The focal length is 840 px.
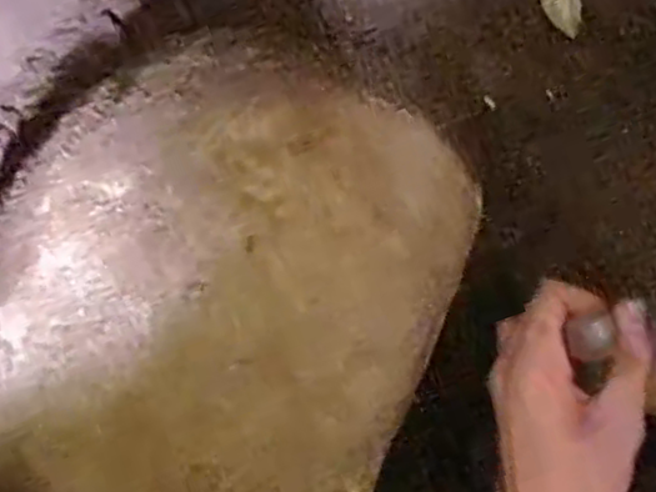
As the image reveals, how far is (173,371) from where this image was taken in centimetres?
36.7

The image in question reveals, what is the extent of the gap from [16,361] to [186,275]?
3.95 inches

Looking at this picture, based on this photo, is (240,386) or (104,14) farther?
(104,14)

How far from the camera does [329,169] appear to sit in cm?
34.9

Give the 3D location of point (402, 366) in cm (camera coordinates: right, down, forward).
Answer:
(3.3, 5.3, 36.4)

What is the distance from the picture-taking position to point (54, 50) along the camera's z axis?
42.8 cm

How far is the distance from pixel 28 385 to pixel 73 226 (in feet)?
0.268

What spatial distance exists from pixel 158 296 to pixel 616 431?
209 mm

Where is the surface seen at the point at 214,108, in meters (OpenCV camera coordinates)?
(-0.047, -0.057, 0.355)

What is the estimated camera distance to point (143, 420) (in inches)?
15.24

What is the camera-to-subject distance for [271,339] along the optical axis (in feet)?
1.154

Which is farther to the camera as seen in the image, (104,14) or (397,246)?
(104,14)

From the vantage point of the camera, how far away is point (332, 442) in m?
0.371

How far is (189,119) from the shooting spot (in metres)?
0.355

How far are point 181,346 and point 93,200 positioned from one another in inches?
2.85

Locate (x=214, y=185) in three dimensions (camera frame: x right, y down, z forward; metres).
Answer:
(-0.046, -0.024, 0.348)

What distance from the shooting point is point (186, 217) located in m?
0.351

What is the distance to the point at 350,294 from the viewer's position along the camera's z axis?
1.132ft

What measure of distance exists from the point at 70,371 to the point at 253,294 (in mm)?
98

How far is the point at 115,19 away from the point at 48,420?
0.197 metres
